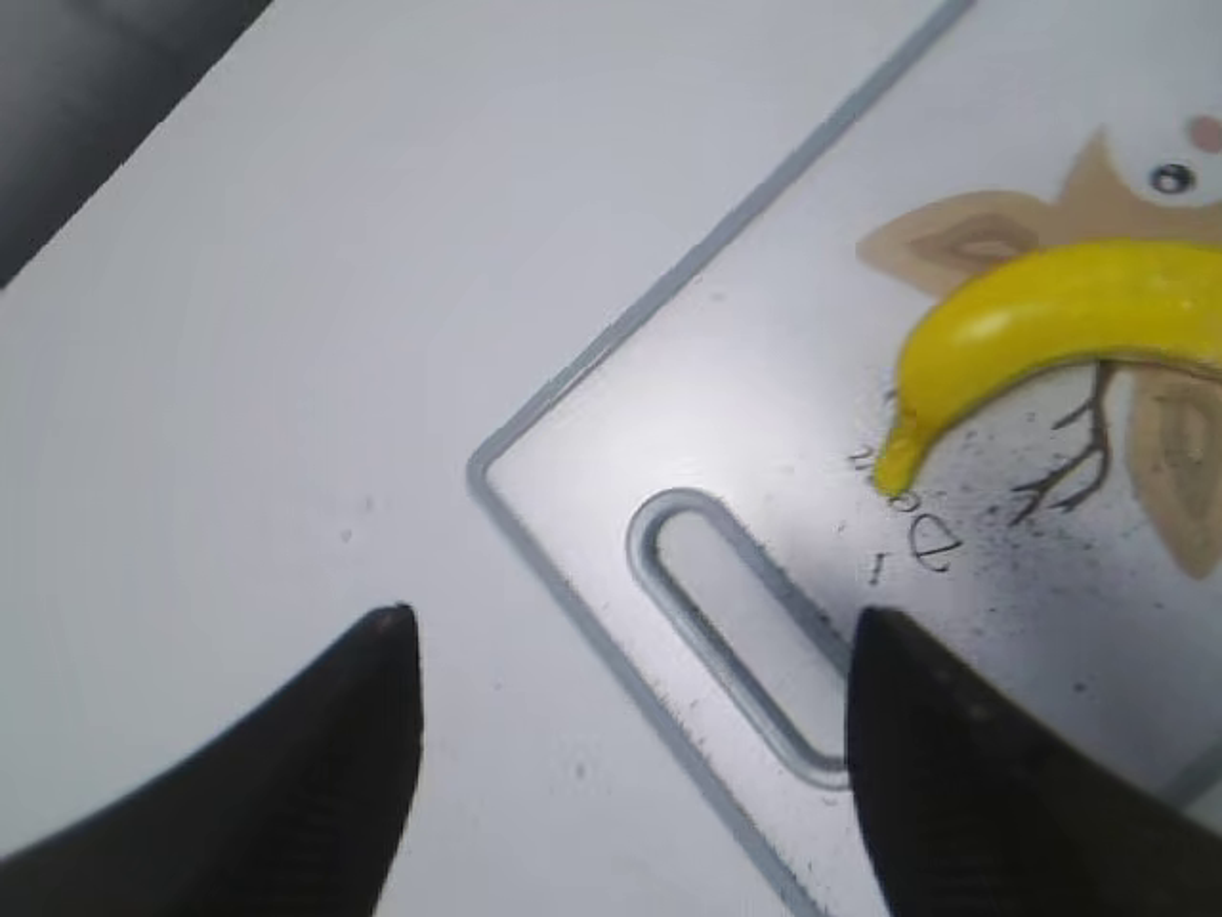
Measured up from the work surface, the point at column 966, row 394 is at twenty-six millimetres.
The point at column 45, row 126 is seventeen millimetres above the work surface.
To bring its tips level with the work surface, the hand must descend two hundred five millimetres.
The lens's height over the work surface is three hundred twenty-three millimetres.
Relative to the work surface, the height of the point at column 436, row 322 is zero millimetres.
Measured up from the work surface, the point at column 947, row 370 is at thirty millimetres.
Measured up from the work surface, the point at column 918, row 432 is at twenty millimetres.
